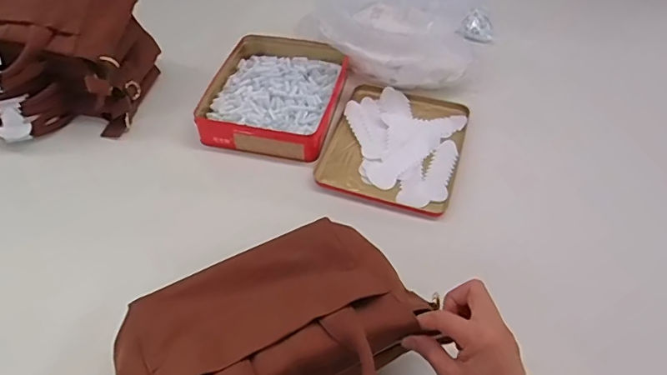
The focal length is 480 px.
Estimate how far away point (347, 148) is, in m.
0.756
